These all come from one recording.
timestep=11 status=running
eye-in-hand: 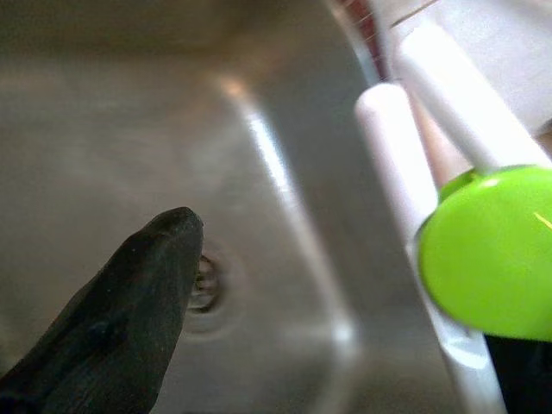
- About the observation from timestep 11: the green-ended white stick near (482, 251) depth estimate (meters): 0.067
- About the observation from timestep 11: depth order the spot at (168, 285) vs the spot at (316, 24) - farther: spot at (316, 24)
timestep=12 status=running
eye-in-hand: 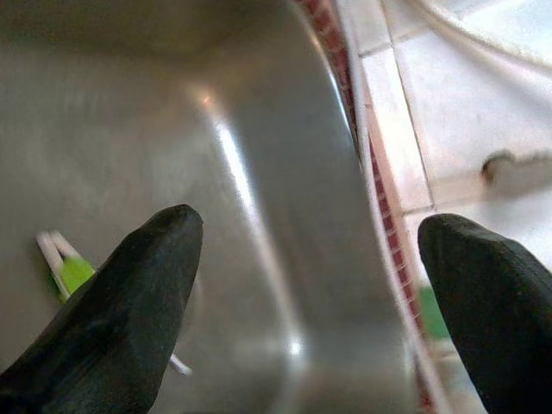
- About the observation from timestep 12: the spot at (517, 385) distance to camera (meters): 0.064
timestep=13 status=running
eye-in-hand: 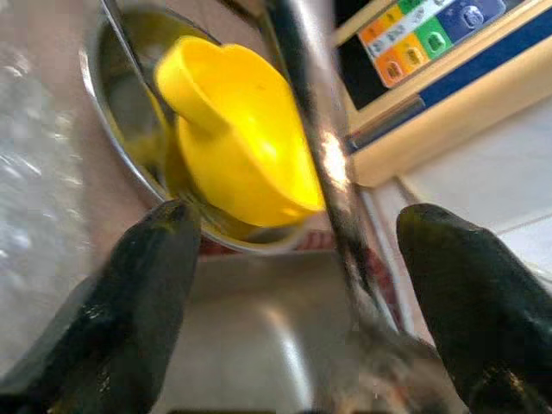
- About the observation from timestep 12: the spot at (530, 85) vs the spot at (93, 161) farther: spot at (530, 85)
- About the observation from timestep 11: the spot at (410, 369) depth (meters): 0.346
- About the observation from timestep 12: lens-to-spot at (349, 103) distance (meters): 0.325
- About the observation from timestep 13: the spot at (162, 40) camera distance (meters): 0.212
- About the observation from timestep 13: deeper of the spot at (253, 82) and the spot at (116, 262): spot at (253, 82)
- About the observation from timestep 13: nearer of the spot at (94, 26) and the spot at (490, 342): spot at (490, 342)
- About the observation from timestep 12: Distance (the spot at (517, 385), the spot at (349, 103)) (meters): 0.290
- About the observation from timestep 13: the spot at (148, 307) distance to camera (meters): 0.066
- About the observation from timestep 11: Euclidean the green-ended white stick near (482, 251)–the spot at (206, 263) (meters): 0.275
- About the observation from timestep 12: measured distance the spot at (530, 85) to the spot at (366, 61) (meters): 0.163
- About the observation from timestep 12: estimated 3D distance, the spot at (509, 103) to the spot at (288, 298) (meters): 0.311
